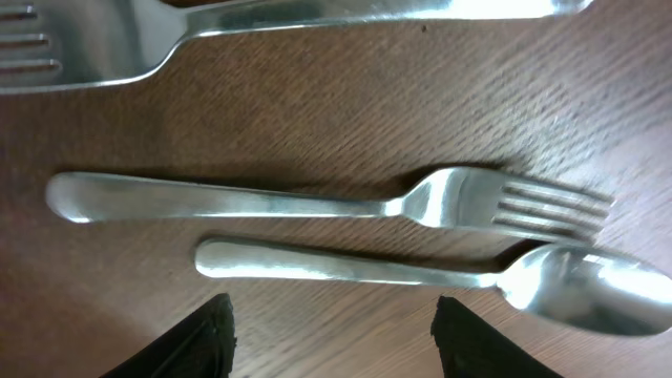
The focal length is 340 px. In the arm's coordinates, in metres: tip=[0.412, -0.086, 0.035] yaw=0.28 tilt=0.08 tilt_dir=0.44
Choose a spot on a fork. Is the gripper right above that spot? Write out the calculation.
Fork: pixel (314, 200)
Where the gripper would land: (324, 232)
Error right in the picture: about -0.003 m
Error up in the picture: about 0.014 m
Picture right, in the arm's axes = (cos(yaw), sin(yaw)) = (cos(0.28), sin(0.28)) = (0.961, 0.276)
Picture up, in the arm's axes = (-sin(yaw), cos(yaw)) = (-0.276, 0.961)
Move = error right * picture right + error up * picture up = -0.003 * (0.961, 0.276) + 0.014 * (-0.276, 0.961) = (-0.007, 0.013) m
New position = tip + move = (0.412, -0.086) + (-0.007, 0.013) = (0.405, -0.073) m
Distance to move = sqrt((-0.007)^2 + 0.013^2) = 0.015 m
Lined up (within 0.02 m)? 0.015 < 0.02, so yes
